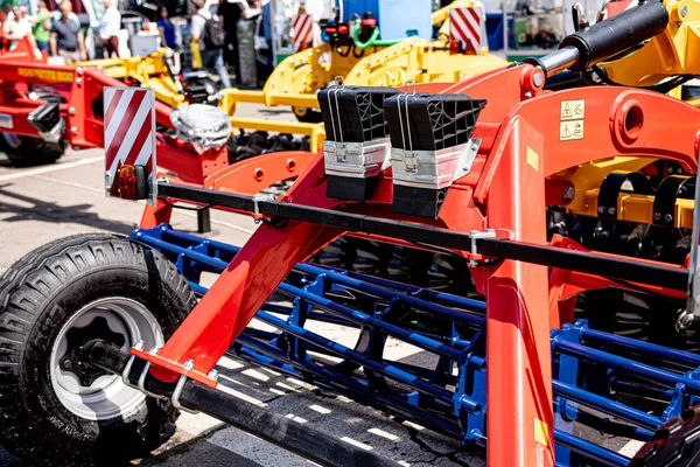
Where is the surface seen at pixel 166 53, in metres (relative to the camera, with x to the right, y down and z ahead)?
(-1.95, -1.91, 9.73)

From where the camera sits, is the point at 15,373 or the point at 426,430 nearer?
the point at 15,373

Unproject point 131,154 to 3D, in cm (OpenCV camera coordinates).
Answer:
(-81, -29, 340)

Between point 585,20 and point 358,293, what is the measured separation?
4.63 feet

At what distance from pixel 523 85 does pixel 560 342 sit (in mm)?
880

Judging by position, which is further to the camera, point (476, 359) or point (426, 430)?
point (426, 430)

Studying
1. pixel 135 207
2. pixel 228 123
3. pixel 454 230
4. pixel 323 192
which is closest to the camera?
pixel 454 230

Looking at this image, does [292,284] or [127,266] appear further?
[292,284]

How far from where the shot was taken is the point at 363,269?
553 centimetres

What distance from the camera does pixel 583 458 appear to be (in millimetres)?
2916

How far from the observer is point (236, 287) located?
9.69 feet

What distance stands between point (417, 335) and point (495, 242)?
107 centimetres

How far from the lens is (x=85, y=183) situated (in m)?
9.78

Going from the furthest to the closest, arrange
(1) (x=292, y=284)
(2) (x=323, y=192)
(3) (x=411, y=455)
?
(1) (x=292, y=284)
(3) (x=411, y=455)
(2) (x=323, y=192)

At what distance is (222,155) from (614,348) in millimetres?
3851

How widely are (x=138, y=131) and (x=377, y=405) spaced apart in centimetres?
134

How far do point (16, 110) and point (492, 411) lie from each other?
22.2ft

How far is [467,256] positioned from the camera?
8.11ft

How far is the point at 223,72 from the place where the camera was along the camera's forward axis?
1691 centimetres

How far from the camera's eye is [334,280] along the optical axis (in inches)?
154

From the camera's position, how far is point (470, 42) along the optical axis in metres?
9.03

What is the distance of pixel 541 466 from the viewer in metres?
2.31

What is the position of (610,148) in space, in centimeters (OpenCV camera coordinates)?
(80, -26, 280)
